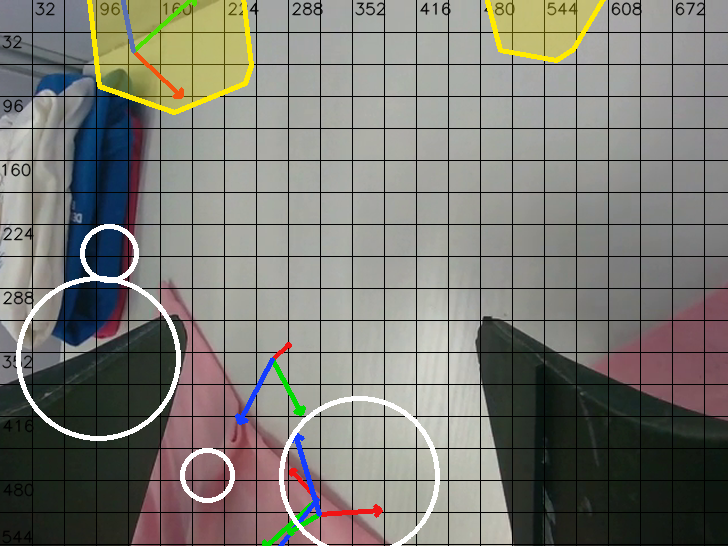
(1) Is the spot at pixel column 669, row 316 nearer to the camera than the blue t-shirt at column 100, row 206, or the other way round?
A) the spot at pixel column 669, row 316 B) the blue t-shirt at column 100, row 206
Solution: A)
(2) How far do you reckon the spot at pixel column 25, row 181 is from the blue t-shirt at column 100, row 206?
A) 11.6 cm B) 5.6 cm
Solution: B)
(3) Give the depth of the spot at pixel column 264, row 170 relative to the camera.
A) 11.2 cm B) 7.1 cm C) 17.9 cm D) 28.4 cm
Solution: D)
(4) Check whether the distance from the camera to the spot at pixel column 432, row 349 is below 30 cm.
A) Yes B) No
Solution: A)
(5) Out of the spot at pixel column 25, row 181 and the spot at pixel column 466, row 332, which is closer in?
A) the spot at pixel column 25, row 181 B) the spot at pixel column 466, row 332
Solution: B)
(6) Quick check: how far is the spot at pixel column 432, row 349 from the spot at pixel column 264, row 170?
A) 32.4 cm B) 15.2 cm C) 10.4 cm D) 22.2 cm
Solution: B)
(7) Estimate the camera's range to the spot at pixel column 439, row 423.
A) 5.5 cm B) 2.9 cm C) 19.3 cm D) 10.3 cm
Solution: C)
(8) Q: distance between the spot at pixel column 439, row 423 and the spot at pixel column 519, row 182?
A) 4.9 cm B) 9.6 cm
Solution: B)
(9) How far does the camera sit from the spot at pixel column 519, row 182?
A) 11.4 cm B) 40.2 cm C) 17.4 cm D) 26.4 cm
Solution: C)
